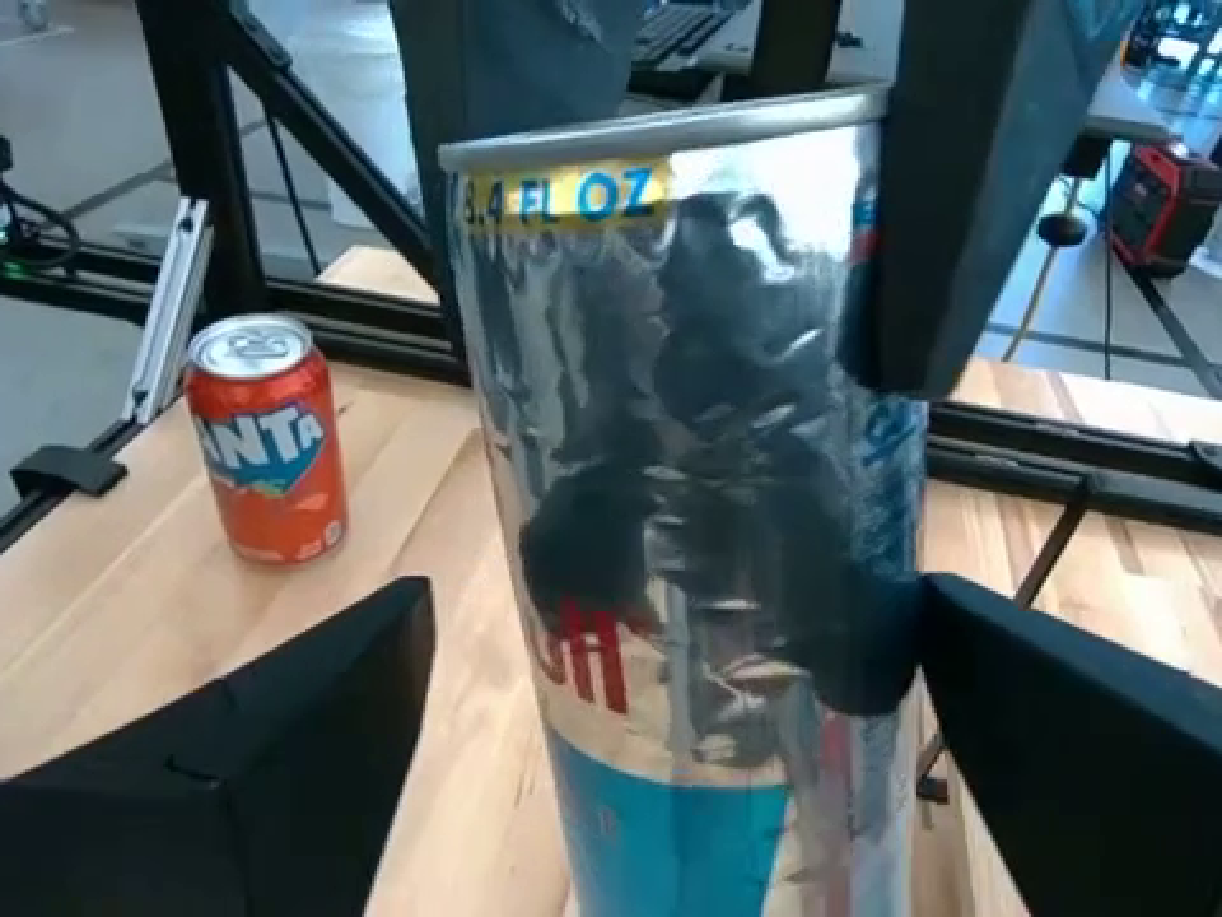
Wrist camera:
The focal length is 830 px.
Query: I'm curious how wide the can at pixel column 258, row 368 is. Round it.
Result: 6 cm
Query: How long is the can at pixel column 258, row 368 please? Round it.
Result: 13 cm
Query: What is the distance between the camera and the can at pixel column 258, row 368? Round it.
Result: 38 cm
